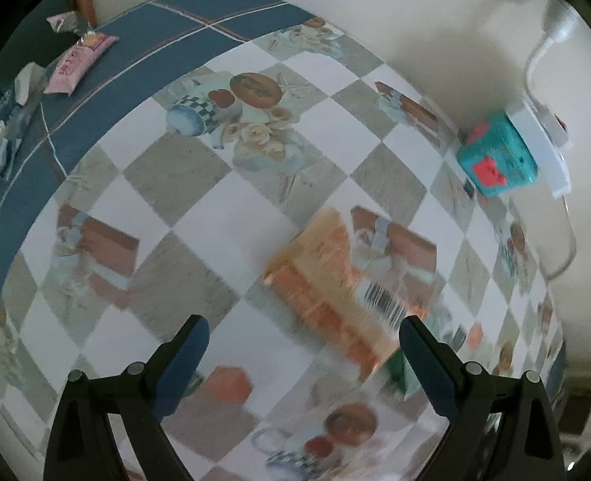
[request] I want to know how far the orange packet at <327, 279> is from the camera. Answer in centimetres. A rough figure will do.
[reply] In camera coordinates, the orange packet at <327, 279> has a depth of 13 centimetres.
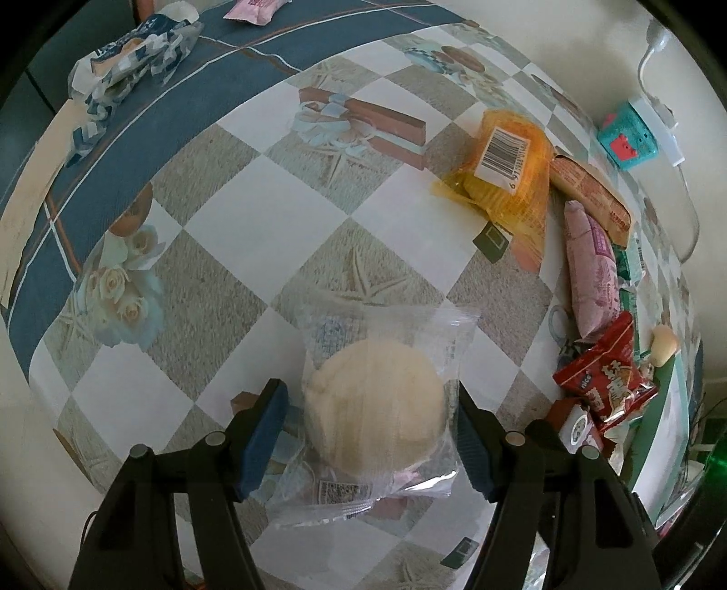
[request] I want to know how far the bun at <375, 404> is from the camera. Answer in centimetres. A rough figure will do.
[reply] In camera coordinates, the bun at <375, 404> has a depth of 9 centimetres.
